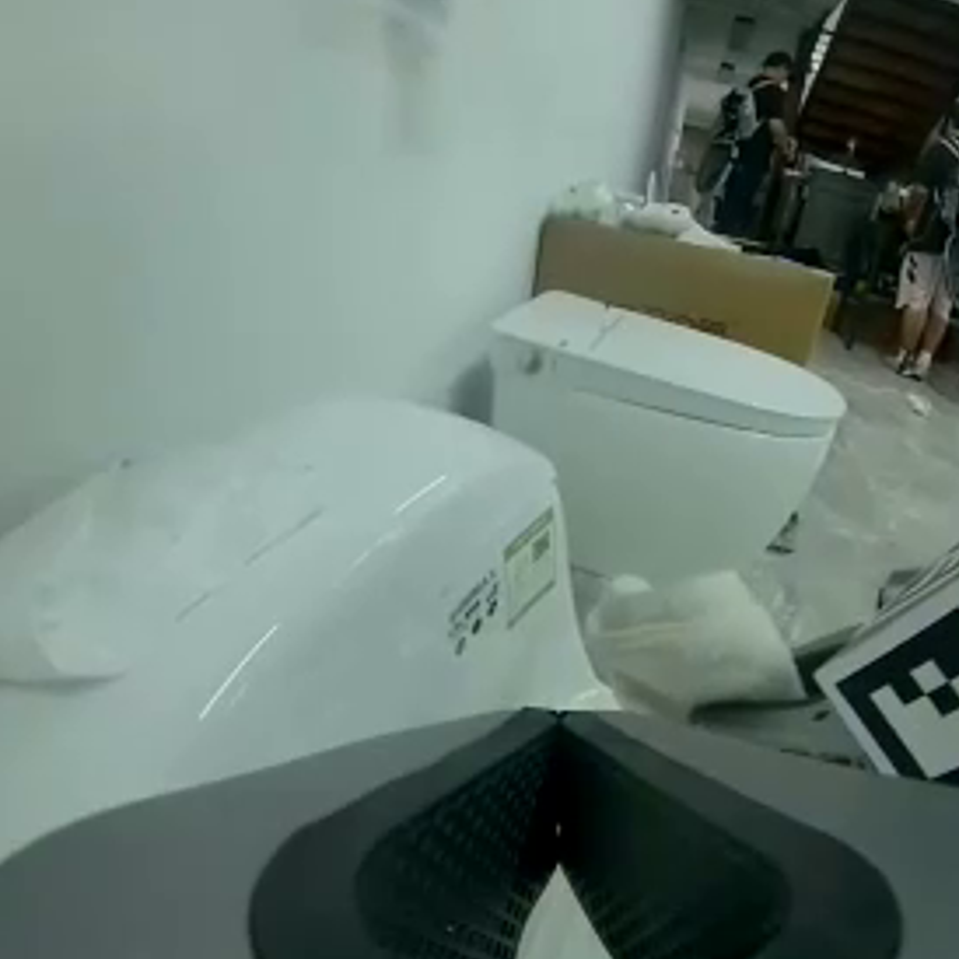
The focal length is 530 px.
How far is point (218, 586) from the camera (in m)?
0.154
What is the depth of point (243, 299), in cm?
47.5
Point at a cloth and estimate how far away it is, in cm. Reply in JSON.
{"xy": [705, 635], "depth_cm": 24.5}
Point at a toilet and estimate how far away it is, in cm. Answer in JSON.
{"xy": [243, 635], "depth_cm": 14.8}
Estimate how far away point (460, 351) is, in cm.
109.3
